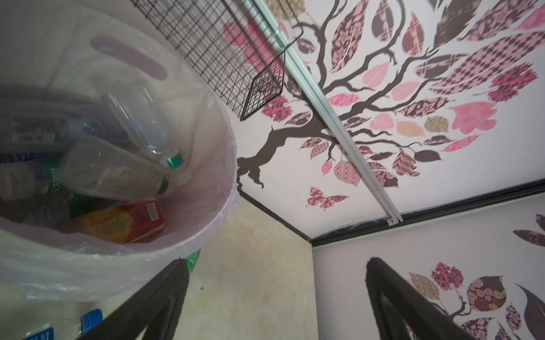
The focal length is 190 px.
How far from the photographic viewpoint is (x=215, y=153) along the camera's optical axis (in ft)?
1.063

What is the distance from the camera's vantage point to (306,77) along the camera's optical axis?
40.6 centimetres

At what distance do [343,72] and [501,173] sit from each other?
2.177 feet

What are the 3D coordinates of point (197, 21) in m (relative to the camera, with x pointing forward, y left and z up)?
(0.378, 0.155, 0.262)

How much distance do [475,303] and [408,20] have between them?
803 millimetres

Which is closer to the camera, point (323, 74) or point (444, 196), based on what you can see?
point (323, 74)

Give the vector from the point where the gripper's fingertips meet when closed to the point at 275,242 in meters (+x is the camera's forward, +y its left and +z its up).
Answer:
(0.672, 0.001, -0.252)

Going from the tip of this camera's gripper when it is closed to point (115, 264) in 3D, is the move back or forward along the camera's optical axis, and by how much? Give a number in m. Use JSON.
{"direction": "forward", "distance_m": 0.062}

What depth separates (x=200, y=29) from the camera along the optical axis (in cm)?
38.8

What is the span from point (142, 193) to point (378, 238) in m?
0.919

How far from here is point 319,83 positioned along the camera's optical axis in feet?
1.503

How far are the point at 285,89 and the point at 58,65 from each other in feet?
1.270

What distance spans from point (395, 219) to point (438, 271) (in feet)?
0.664

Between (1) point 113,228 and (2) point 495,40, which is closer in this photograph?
(1) point 113,228

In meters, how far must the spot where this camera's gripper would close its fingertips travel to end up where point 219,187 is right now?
0.208

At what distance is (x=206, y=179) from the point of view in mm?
312

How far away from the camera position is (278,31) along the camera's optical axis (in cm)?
35.0

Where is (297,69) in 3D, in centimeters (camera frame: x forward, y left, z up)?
(39.6, -4.6, 17.9)

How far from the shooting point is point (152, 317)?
0.071 meters

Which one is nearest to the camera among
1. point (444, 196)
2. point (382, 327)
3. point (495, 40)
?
point (382, 327)

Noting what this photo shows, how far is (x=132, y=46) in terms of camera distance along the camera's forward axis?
0.259m

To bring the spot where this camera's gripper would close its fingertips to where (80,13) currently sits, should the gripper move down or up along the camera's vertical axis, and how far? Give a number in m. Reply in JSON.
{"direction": "up", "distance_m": 0.200}

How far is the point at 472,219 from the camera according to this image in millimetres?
701

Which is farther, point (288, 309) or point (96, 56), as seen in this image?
point (288, 309)

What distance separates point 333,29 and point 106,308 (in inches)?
25.18

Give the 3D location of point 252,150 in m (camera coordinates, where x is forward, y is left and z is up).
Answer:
(0.632, 0.076, 0.035)

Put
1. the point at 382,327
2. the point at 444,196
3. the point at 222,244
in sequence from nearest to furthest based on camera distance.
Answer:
1. the point at 382,327
2. the point at 222,244
3. the point at 444,196
